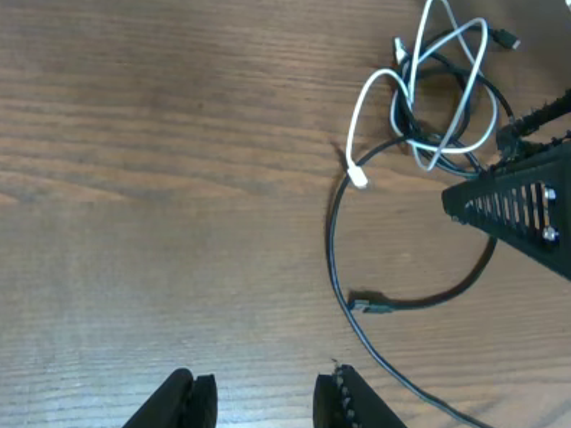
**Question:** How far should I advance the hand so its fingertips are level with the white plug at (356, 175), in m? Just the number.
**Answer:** 0.285

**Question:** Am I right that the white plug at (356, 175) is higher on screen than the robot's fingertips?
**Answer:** yes

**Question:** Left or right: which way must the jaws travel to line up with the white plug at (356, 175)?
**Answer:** right

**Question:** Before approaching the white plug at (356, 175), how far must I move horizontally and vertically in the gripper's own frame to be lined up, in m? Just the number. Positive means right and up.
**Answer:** (0.073, -0.052)

